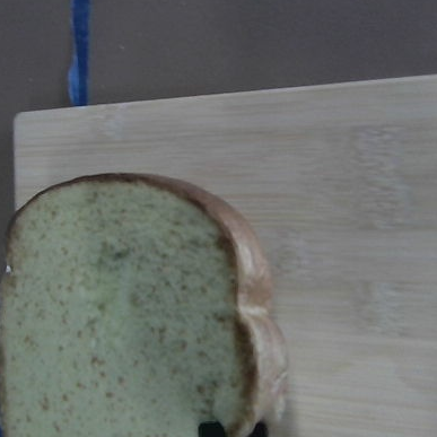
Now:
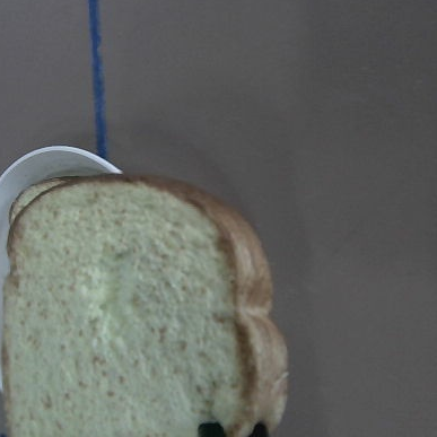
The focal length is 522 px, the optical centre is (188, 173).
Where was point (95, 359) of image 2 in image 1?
moved
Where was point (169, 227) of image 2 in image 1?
moved
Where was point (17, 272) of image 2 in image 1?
moved
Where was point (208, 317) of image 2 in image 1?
moved
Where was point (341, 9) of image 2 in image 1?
out of view
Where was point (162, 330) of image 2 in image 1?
moved
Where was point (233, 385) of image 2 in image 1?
moved
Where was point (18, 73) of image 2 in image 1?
out of view
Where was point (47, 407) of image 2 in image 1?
moved
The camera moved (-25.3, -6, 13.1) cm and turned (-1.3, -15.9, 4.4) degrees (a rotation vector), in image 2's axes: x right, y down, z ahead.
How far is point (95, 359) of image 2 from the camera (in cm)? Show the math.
Match in image 1: it moved, so can't triangulate
Depth by eye ≈ 16.3 cm
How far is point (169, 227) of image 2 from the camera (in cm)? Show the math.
Match in image 1: it moved, so can't triangulate
Depth by eye ≈ 16.0 cm
